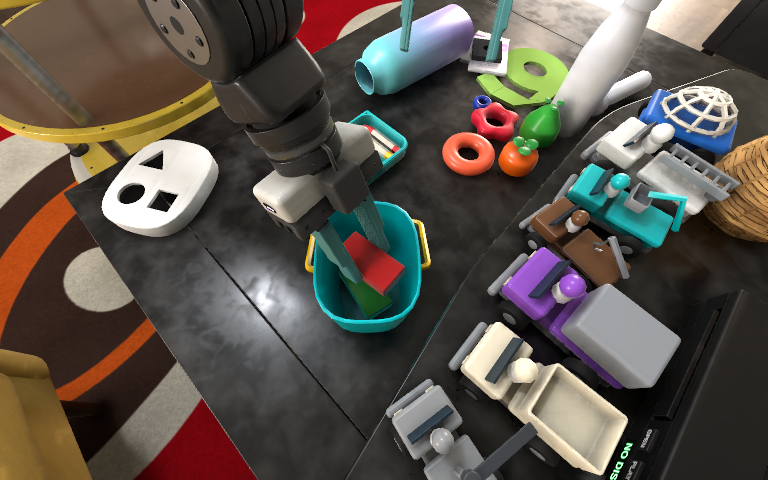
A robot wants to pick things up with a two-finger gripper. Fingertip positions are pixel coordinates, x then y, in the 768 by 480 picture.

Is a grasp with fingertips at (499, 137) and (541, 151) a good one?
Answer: No

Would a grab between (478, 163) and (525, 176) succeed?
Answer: No

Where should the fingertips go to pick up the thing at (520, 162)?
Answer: [[494, 154], [540, 167]]

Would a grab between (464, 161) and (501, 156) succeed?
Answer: No

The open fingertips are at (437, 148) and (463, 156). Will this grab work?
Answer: Yes

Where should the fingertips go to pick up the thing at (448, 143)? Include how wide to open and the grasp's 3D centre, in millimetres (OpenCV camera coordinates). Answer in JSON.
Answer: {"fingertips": [[441, 174], [466, 157]], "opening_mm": 61, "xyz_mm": [124, -131, 570]}

